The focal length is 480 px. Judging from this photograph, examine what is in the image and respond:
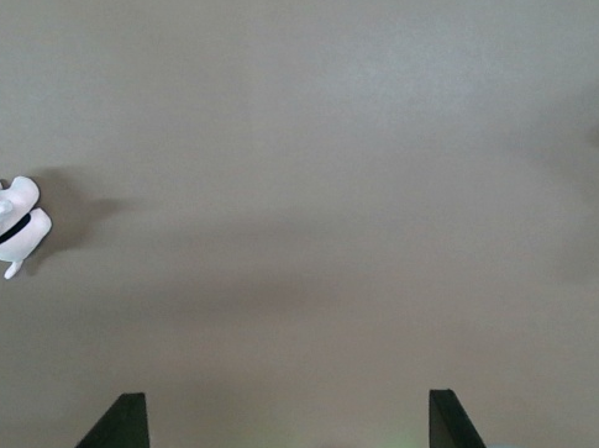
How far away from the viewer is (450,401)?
135mm

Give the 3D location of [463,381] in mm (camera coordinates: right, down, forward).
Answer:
(254, 245, 726)

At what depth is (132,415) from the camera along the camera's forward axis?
0.140 metres

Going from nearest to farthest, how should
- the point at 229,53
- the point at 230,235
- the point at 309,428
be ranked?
1. the point at 229,53
2. the point at 230,235
3. the point at 309,428

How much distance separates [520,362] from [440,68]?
17.89 inches

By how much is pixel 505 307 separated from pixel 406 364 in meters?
0.172

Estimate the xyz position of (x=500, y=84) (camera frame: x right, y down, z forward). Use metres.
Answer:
(0.277, -0.192, 0.643)

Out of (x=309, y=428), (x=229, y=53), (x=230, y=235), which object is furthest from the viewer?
(x=309, y=428)

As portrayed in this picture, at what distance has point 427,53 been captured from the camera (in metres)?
0.643

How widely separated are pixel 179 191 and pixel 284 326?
0.837 feet

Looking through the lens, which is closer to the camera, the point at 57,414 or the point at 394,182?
the point at 394,182

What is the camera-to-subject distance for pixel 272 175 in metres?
0.690

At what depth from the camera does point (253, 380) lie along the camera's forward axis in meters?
0.752

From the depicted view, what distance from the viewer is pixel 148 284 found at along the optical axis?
28.91 inches

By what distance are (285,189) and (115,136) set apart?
257mm

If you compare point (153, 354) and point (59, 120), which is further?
point (153, 354)

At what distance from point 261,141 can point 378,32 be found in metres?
0.219

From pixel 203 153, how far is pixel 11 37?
1.017 feet

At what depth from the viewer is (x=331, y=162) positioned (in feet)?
2.230

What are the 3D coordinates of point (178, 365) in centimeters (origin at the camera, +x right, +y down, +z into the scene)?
(-18.9, 22.3, 75.6)

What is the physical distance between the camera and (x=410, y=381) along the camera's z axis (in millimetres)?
733

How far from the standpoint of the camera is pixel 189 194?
70.4 cm
